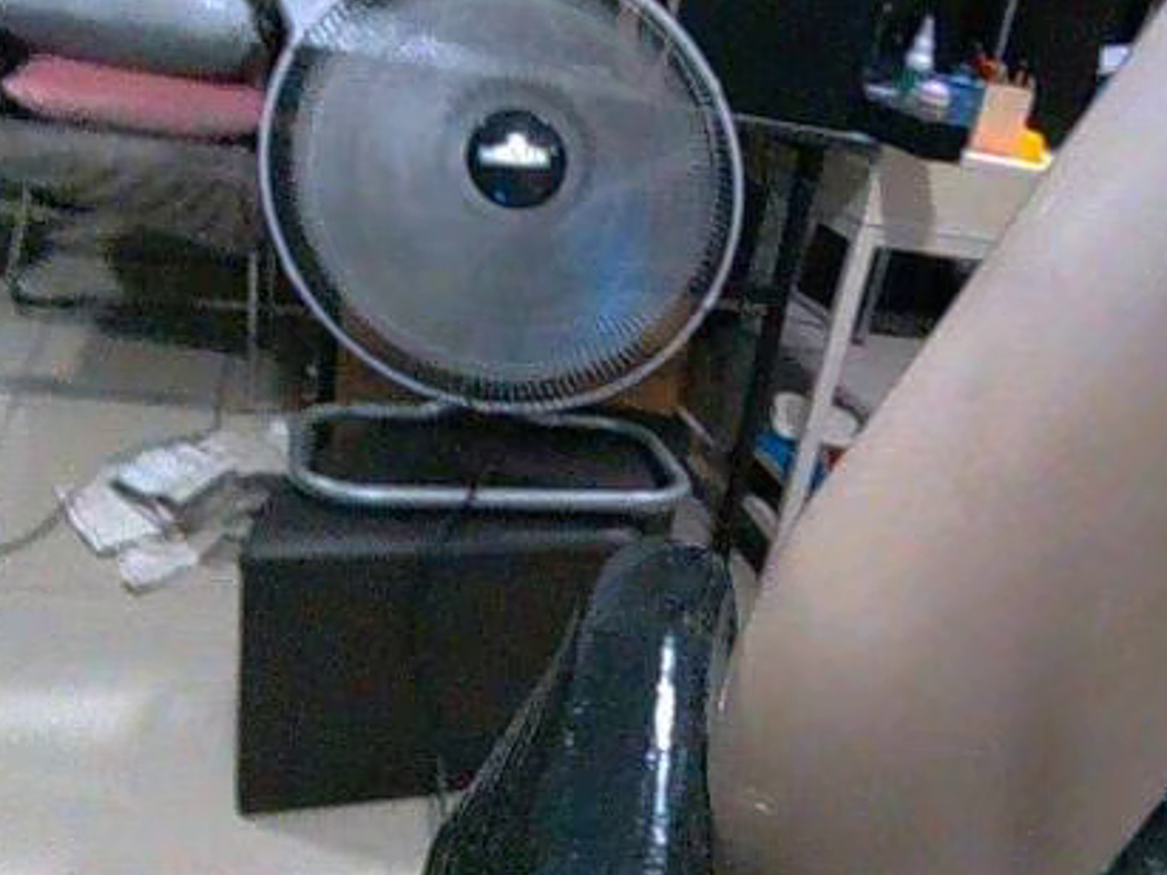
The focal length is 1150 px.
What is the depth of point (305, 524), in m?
0.960
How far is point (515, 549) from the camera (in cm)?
100.3
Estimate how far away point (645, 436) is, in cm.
119.4
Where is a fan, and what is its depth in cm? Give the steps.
Pixel: (501, 183)
Endpoints: (271, 224), (736, 224)
Span in pixels = 736 - 271 = 465 px
True span: about 39.8 cm
Depth = focal length * true span / span in pixels = 1150 * 39.8 / 465 = 98.4 cm
